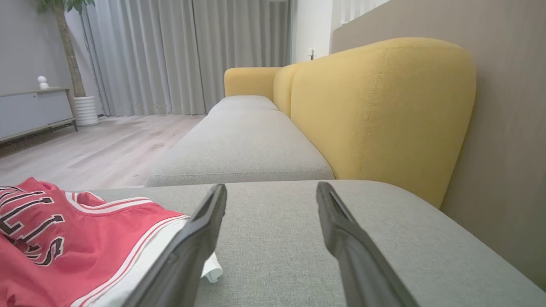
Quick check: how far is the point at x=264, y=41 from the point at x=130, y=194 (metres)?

3.530 m

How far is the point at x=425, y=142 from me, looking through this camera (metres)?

0.590 m

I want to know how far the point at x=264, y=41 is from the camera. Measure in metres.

3.486 m

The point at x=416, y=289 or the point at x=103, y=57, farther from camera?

the point at x=103, y=57

